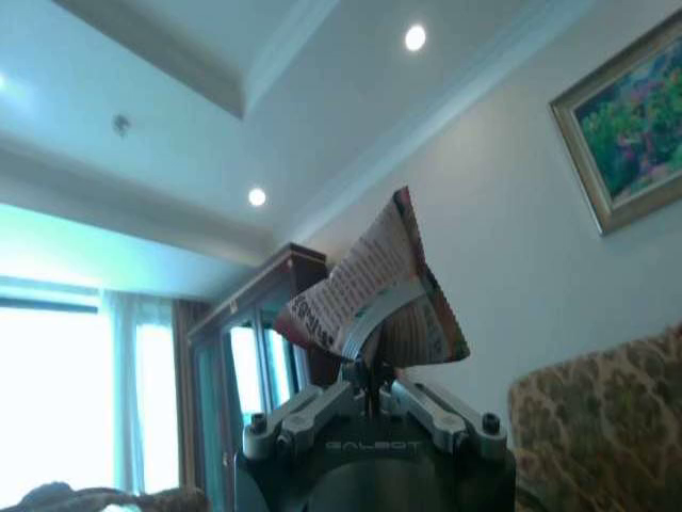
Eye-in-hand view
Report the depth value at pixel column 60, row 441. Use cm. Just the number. 274.1
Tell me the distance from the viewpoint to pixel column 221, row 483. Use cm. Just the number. 284.4
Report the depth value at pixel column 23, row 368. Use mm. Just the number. 2704
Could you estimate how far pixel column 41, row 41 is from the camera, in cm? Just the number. 166.2
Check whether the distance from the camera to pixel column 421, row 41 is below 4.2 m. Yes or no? yes
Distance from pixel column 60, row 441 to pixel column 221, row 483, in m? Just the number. 1.289
